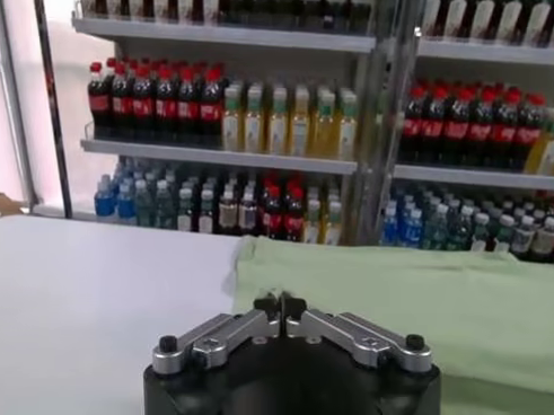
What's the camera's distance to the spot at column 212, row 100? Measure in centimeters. Looks like 112 cm.
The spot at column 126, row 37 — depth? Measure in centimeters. 135 cm.
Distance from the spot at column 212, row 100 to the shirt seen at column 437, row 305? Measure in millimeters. Around 912 mm.
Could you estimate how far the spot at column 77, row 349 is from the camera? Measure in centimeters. 30 cm.
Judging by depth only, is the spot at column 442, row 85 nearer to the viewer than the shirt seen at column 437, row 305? no
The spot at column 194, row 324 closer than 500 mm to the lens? yes
